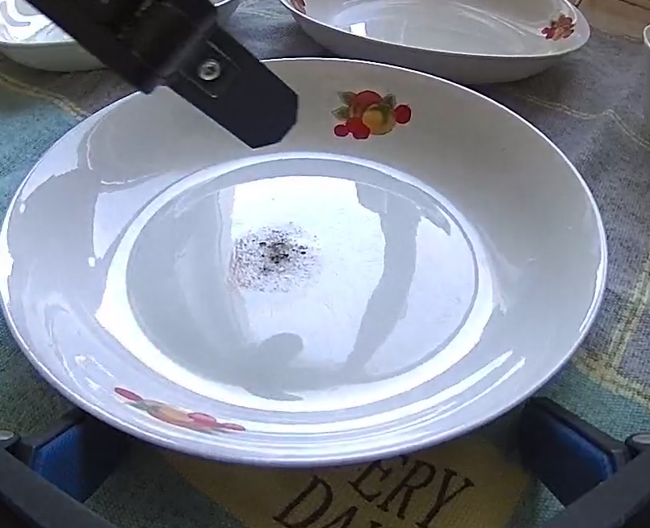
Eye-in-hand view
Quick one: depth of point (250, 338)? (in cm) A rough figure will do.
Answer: 17 cm.
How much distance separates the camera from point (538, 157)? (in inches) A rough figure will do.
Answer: 8 in.
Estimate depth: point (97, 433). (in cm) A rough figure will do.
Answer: 11 cm.
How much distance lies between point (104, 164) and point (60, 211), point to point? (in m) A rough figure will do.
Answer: 0.03 m.
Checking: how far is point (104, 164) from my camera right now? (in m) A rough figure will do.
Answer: 0.20 m.
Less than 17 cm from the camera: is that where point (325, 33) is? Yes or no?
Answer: No.
